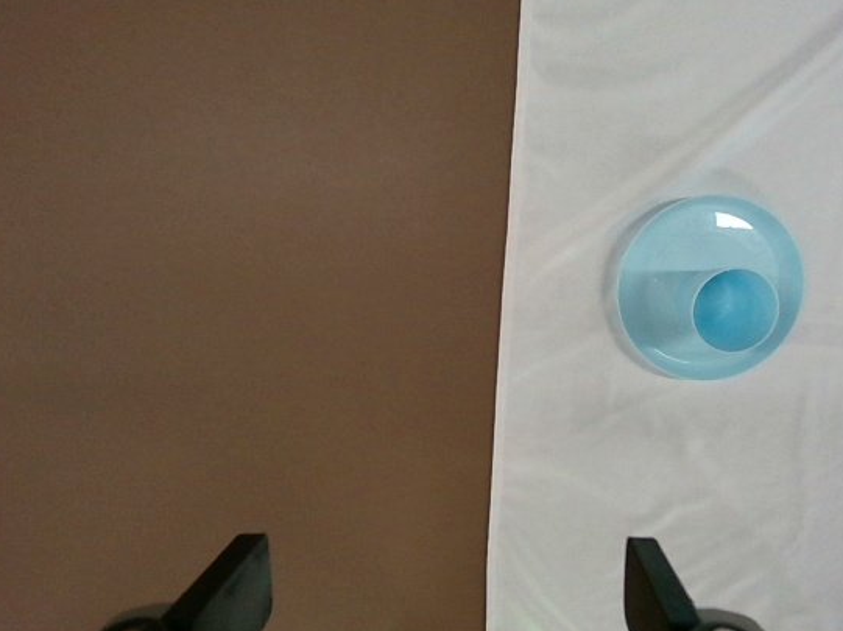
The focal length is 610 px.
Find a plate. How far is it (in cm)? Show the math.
Location: (700, 234)
Endpoints: (617, 288), (803, 288)
Size in the image = 803 − 617 = 186 px
Physical size ≈ 18.6 cm
Depth = focal length × physical size / size in the image = 610 × 18.6 / 186 = 61.0 cm
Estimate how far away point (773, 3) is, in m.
0.558
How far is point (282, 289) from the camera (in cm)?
62.2
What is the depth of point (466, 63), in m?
0.576
